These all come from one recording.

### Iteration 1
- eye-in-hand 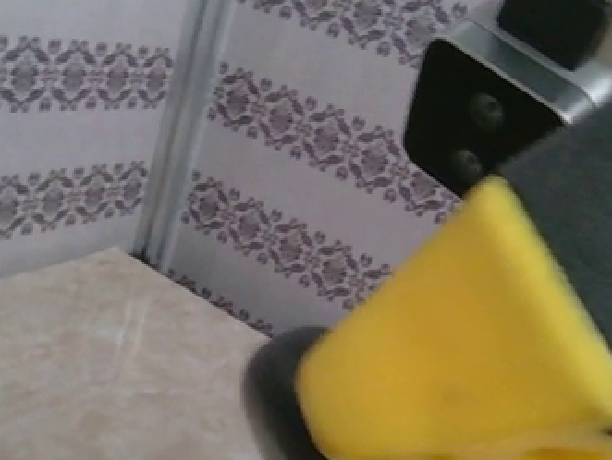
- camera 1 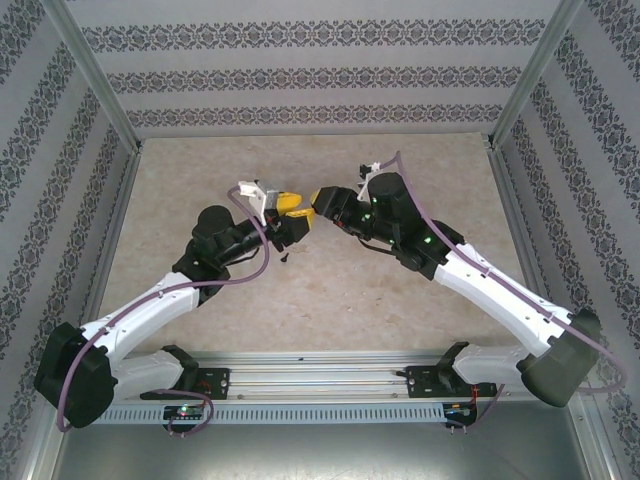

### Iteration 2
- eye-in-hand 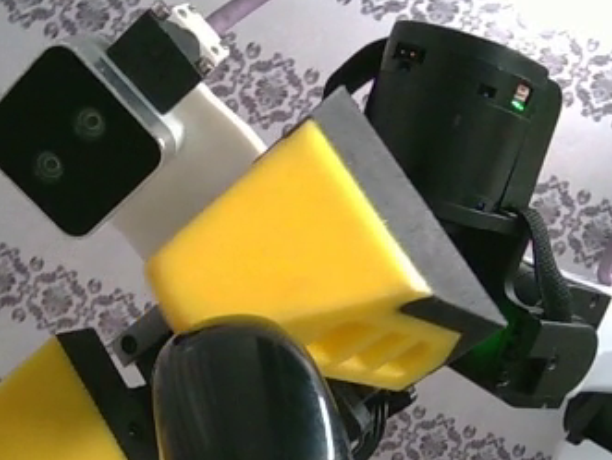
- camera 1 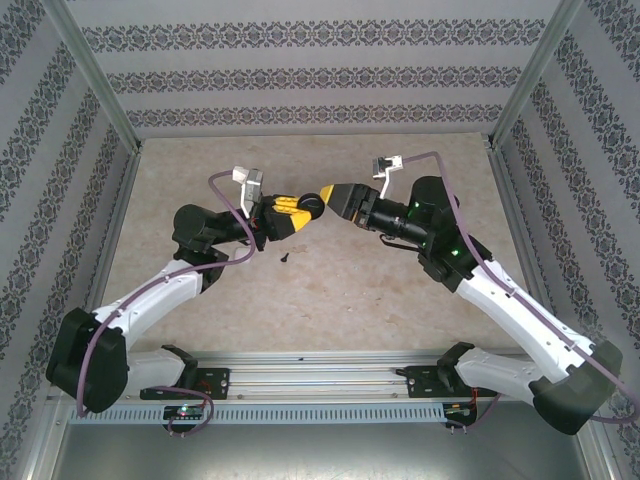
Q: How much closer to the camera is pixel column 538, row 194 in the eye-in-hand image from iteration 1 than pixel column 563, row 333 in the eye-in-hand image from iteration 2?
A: 0.182 meters
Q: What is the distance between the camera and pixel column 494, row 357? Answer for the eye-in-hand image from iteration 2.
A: 0.278 meters
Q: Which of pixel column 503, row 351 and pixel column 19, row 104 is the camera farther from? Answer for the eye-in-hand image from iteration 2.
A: pixel column 503, row 351
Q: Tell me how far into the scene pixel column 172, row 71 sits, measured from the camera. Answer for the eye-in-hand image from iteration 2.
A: 0.185 meters
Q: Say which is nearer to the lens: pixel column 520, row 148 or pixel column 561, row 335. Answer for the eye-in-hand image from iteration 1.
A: pixel column 561, row 335
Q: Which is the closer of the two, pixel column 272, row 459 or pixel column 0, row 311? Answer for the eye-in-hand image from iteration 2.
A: pixel column 272, row 459
